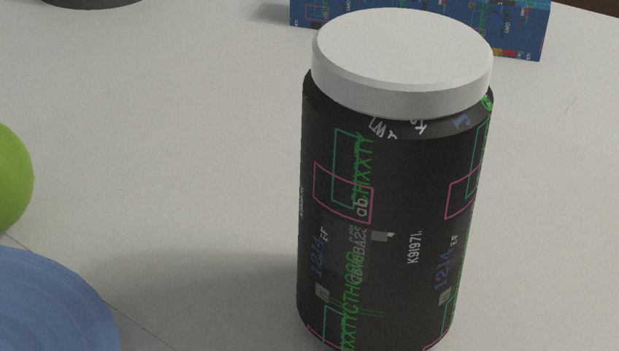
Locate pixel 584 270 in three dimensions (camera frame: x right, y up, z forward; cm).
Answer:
(14.3, -5.0, 42.1)

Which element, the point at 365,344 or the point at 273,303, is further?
the point at 273,303

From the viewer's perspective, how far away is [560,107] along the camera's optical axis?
0.562 meters

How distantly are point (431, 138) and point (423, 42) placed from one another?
0.138ft

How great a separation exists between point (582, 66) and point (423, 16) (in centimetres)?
32.4

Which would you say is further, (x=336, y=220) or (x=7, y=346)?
(x=7, y=346)

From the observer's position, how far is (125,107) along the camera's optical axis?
541mm

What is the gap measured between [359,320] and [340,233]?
4.5cm

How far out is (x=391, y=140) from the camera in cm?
29.3

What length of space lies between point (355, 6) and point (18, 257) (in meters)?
0.346

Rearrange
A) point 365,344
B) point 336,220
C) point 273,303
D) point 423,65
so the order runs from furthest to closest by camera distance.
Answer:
point 273,303 > point 365,344 > point 336,220 > point 423,65

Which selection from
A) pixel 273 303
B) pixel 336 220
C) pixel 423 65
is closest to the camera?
pixel 423 65

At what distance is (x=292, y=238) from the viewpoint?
1.429ft

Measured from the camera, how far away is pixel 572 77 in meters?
0.598

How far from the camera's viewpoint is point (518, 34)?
1.995 ft

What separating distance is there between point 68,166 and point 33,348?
15.2 centimetres

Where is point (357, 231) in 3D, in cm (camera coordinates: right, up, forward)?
(1.9, -2.2, 32.0)

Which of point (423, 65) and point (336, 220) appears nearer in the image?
point (423, 65)

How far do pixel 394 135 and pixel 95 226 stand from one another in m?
0.211

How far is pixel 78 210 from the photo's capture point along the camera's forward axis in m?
0.449

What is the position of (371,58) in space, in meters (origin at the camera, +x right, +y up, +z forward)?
(0.023, 0.043, 0.300)

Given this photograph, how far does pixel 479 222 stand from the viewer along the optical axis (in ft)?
1.482

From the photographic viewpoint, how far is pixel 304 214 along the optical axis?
0.344m
